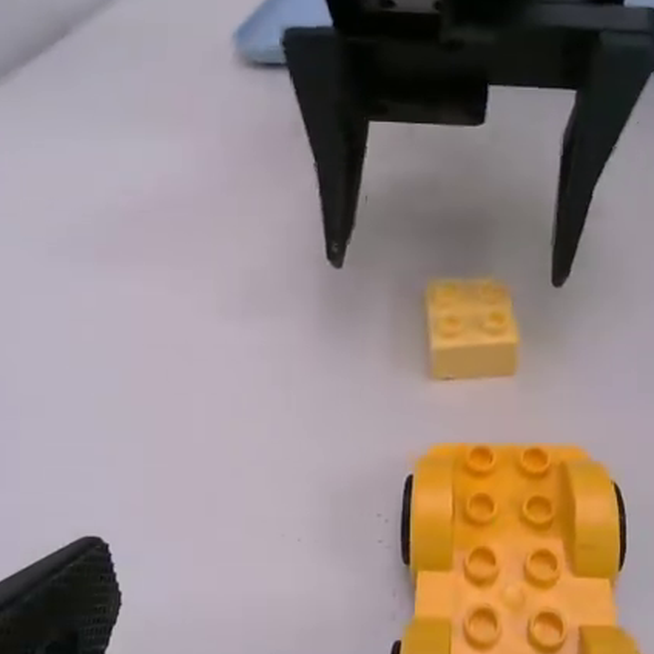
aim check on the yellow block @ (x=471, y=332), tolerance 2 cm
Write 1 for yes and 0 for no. 0
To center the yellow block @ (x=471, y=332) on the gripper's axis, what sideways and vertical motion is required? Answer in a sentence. It's 2.5 cm to the right and 2.1 cm down in the gripper's frame.
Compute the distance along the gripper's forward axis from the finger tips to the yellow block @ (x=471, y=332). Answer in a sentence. The along-axis distance from the fingertips to the yellow block @ (x=471, y=332) works out to 13.7 cm.
